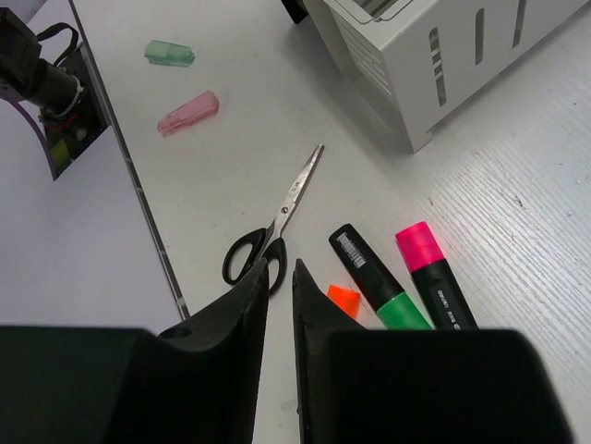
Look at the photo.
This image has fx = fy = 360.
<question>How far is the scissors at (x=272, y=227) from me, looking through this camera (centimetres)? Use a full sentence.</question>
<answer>From the viewpoint of this photo, the scissors at (x=272, y=227) is 34.5 cm away.</answer>
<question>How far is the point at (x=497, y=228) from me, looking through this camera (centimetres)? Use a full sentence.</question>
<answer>From the viewpoint of this photo, the point at (x=497, y=228) is 26.4 cm away.</answer>
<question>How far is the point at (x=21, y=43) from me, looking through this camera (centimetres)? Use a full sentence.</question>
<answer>From the viewpoint of this photo, the point at (x=21, y=43) is 44.2 cm away.</answer>
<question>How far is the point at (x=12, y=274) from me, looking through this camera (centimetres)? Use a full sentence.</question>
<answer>From the viewpoint of this photo, the point at (x=12, y=274) is 51.4 cm away.</answer>
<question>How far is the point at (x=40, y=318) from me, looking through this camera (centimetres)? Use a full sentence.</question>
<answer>From the viewpoint of this photo, the point at (x=40, y=318) is 46.2 cm away.</answer>
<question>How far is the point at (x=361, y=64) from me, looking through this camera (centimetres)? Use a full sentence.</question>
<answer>From the viewpoint of this photo, the point at (x=361, y=64) is 29.6 cm away.</answer>
